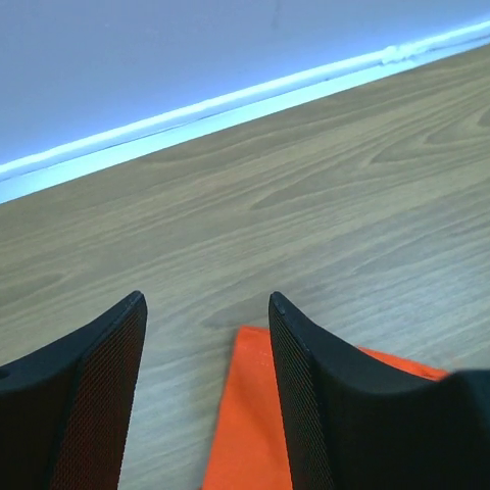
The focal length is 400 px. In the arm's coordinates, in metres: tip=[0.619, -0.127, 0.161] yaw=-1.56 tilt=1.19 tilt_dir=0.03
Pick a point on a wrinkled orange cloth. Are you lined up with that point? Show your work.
Wrinkled orange cloth: at (247, 453)
Going straight down, the gripper lands at: (221, 337)
Offset right in the picture: about 0.017 m
Offset up in the picture: about -0.073 m
Picture right, in the arm's axes = (cos(yaw), sin(yaw)) = (cos(-1.56), sin(-1.56)) = (0.011, -1.000)
Picture up, in the arm's axes = (-sin(yaw), cos(yaw)) = (1.000, 0.011)
Move = offset right * picture right + offset up * picture up = 0.017 * (0.011, -1.000) + (-0.073) * (1.000, 0.011) = (-0.073, -0.018) m
Target = tip + move = (0.619, -0.127) + (-0.073, -0.018) = (0.546, -0.145) m
Distance to move = sqrt((-0.073)^2 + (-0.018)^2) = 0.075 m
Lined up (within 0.02 m)? 0.075 >= 0.02, so no
